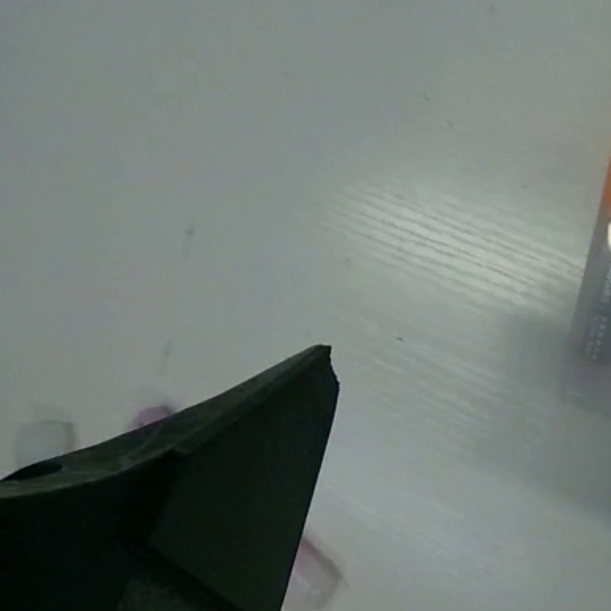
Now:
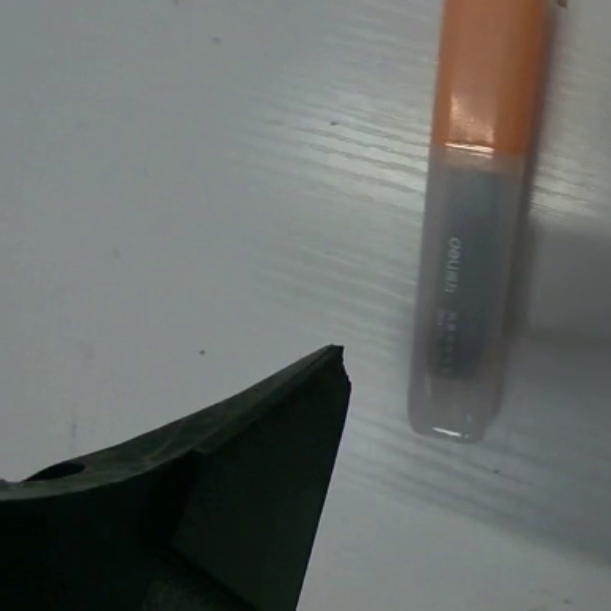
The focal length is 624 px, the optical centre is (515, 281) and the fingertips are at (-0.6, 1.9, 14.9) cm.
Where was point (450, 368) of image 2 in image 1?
[597, 356]
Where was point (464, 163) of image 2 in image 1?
out of view
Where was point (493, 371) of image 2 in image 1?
out of view
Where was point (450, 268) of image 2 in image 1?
[607, 286]
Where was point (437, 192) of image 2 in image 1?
[603, 234]
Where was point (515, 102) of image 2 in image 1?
out of view
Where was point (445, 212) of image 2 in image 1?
[607, 248]
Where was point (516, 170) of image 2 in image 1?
out of view
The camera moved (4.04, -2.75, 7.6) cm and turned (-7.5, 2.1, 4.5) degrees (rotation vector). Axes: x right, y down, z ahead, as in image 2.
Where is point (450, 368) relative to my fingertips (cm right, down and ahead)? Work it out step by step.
In image 1: (597, 356)
Lens distortion: small
With the camera's turn undone = (597, 356) rotated by (7.5, -2.1, -4.5) degrees = (576, 268)
Parallax in x = 576 - 450 = 126 px
Pixels from centre = 576 - 515 = 61 px
Depth = (focal length * move right - pixels from centre * move ahead) / parallax = (624 * 4.04 - 61 * 7.6) / 126 = (2520.96 - 463.6) / 126 = 2057.36 / 126 = 16.3 cm
Right of the camera = (x - centre x) * depth / focal length = (450 - 515) * 16.3 / 624 = -1.7 cm
Down from the camera = (y - centre y) * depth / focal length = (368 - 281) * 16.3 / 624 = 2.3 cm
Offset = (right, down, depth) - fingertips = (-1.7, 2.3, 16.3) - (-0.6, 1.9, 14.9) = (-1.1, 0.4, 1.4) cm
Between the fingers? maybe
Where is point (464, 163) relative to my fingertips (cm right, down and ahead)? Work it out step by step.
In image 1: out of view, so can't triangulate
Estimated depth: about 14.9 cm
Right of the camera = (x - centre x) * depth / focal length = (464 - 515) * 14.9 / 624 = -1.2 cm
Down from the camera = (y - centre y) * depth / focal length = (163 - 281) * 14.9 / 624 = -2.8 cm
Offset = (right, down, depth) - fingertips = (-1.2, -2.8, 14.9) - (-0.6, 1.9, 14.9) = (-0.6, -4.7, 0.0) cm
Between the fingers? no
